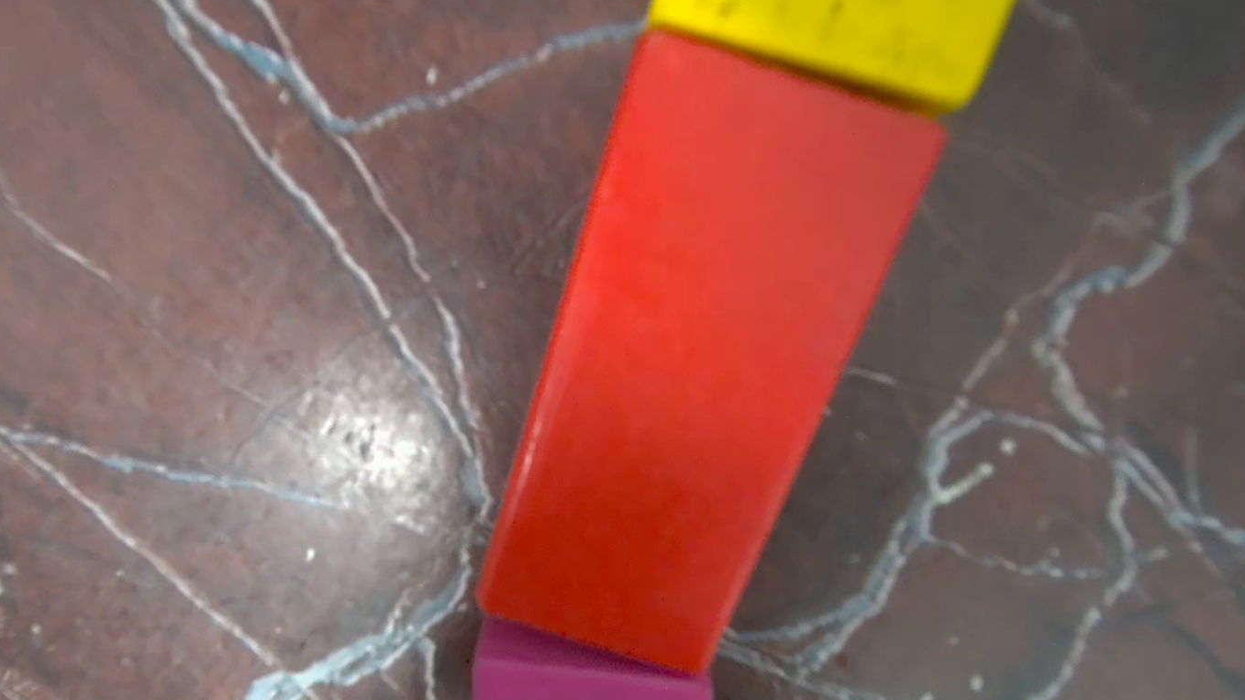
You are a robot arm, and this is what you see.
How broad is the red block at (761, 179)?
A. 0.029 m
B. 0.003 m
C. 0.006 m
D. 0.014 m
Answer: A
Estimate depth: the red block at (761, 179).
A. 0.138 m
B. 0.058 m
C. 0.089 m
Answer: B
